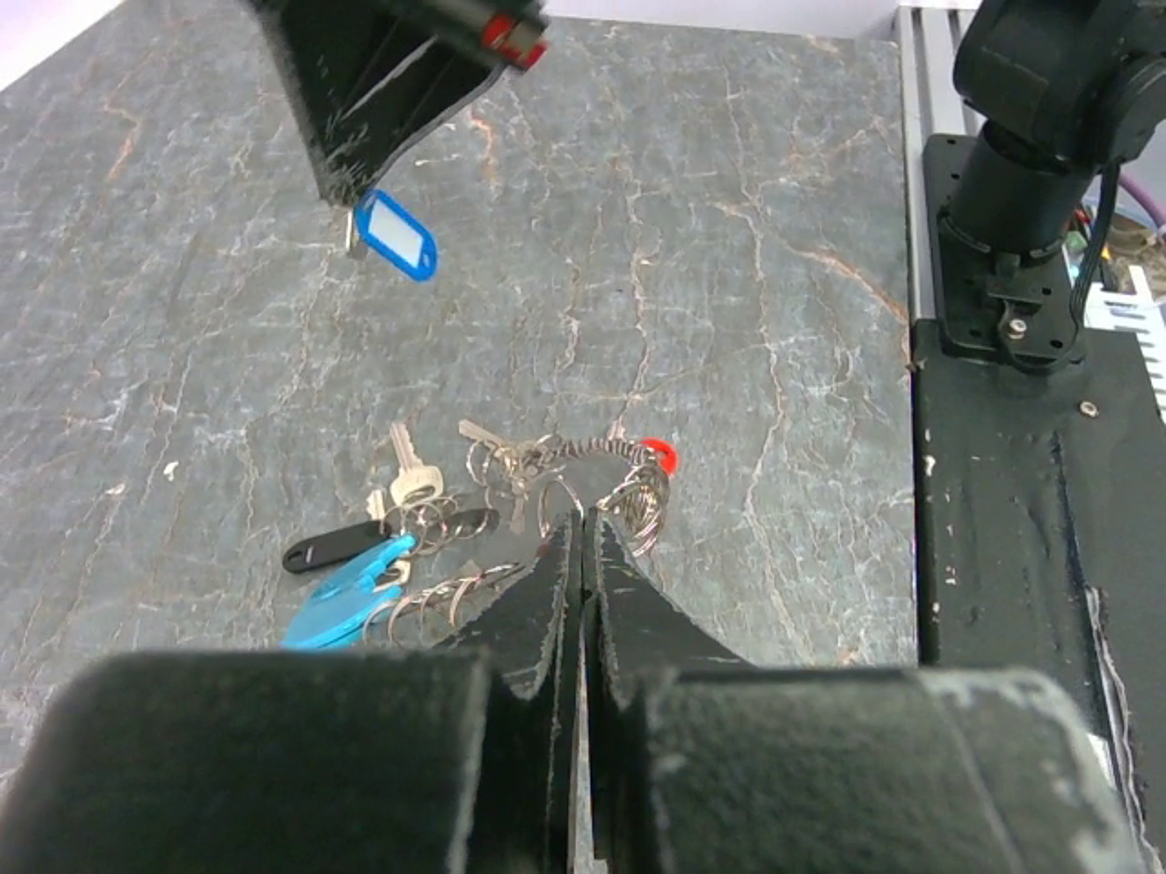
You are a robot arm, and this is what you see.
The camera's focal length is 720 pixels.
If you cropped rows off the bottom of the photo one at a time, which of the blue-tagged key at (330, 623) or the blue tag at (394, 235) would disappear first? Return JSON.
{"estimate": "the blue-tagged key"}
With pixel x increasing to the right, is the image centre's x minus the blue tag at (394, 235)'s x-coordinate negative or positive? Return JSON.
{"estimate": "positive"}
